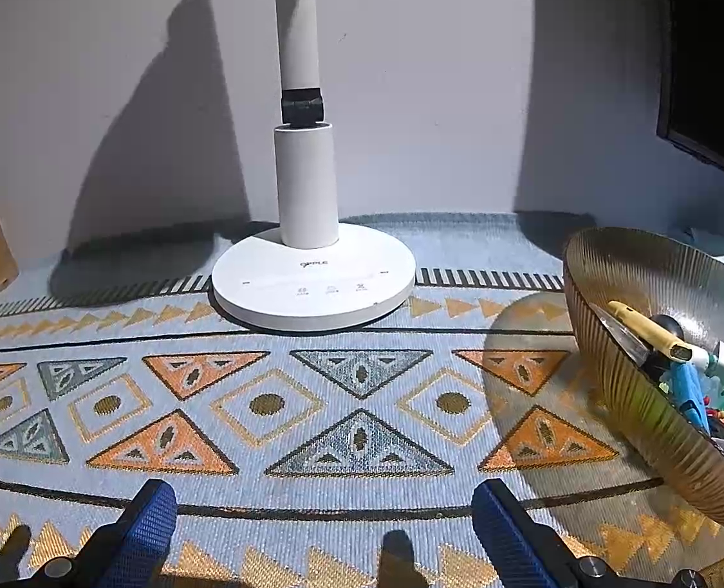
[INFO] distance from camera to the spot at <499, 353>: 0.240 m
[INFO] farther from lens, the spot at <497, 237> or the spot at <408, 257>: the spot at <497, 237>
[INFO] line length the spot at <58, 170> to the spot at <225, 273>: 0.266 m
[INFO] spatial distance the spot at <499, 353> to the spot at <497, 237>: 0.185 m
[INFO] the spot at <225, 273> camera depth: 0.289 m
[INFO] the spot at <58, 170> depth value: 0.332 m
